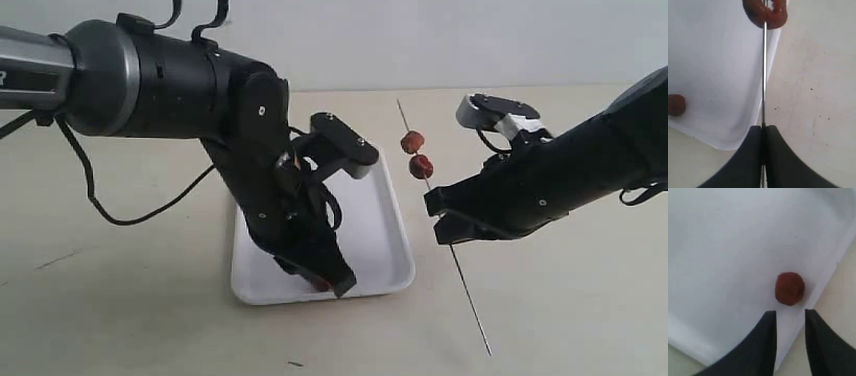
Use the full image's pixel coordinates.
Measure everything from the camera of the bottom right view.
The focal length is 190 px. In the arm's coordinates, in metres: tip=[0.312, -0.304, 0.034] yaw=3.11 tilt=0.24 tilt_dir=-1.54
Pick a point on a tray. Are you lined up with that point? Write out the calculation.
Tray: at (710, 238)
Going straight down, the gripper lands at: (790, 307)
Error right in the picture ≈ -0.069 m
Error up in the picture ≈ 0.055 m
Picture right, in the arm's axes = (cos(yaw), sin(yaw)) = (cos(3.11), sin(3.11)) = (-1.000, 0.032)
Picture up, in the arm's axes = (-sin(yaw), cos(yaw)) = (-0.032, -1.000)
Move = error right × picture right + error up × picture up = -0.069 × (-1.000, 0.032) + 0.055 × (-0.032, -1.000) = (0.067, -0.057) m
Goal = tip + move = (0.312, -0.304) + (0.067, -0.057) = (0.379, -0.361) m
Distance to move = √(0.067² + (-0.057)²) = 0.088 m
Lined up (within 0.02 m)? 0.088 ≥ 0.02, so no
